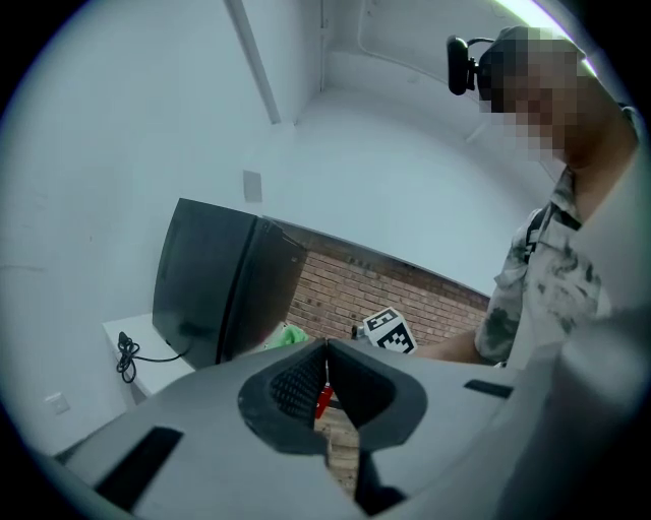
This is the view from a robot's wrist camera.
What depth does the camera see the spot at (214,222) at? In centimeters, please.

Estimated at 33.6 centimeters.

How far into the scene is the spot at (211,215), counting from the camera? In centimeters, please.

33.9 centimeters from the camera.

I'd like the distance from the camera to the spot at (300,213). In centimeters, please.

I'd estimate 108.0 centimeters.

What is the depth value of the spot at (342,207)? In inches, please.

Looks like 42.7 inches.

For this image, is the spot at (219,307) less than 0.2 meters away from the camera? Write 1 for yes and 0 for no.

0

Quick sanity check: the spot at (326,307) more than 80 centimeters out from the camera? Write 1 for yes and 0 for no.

1

